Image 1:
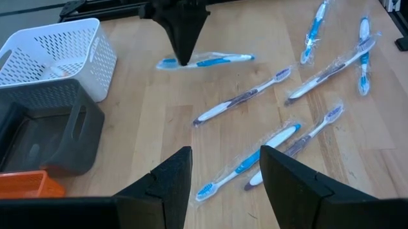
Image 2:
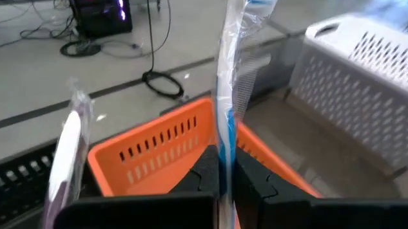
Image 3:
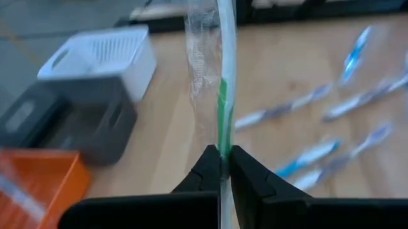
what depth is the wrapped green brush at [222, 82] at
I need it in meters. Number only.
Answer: 0.095
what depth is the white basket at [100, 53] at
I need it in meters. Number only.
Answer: 0.500
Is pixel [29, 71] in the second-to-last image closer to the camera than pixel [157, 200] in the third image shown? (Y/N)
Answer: N.
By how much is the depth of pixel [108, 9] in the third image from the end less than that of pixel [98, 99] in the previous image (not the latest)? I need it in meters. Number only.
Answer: 0.899
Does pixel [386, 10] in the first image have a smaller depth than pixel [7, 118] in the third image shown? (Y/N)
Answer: N.
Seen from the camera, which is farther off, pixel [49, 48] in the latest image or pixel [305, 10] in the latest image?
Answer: pixel [49, 48] in the latest image
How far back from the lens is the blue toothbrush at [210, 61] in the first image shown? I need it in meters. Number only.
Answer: 0.388
